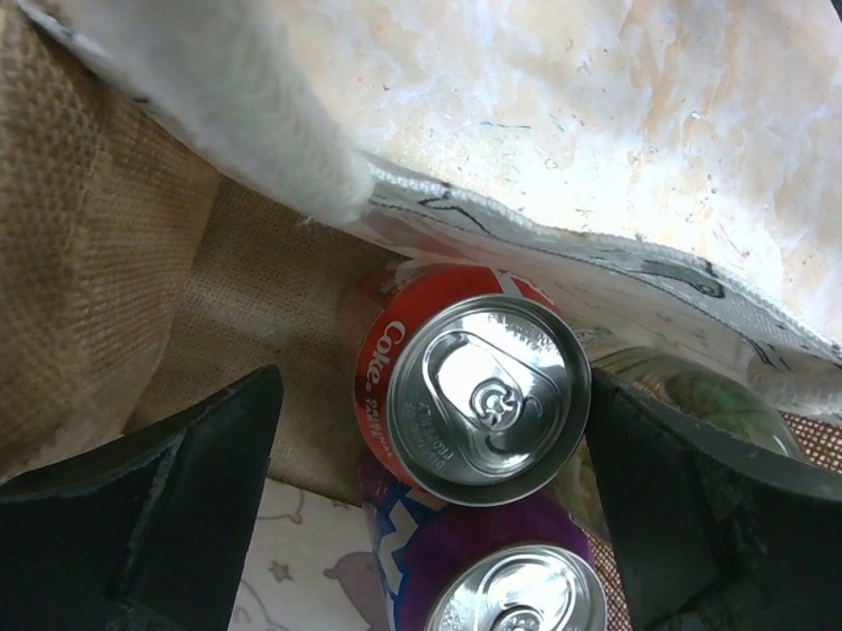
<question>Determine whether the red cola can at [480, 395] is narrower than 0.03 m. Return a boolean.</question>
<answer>false</answer>
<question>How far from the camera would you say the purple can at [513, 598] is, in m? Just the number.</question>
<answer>0.138</answer>
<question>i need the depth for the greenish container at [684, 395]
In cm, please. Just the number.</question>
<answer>14.0</answer>
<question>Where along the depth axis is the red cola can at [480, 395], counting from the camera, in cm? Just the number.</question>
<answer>12.6</answer>
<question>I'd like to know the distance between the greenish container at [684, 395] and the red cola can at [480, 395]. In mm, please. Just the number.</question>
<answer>59</answer>
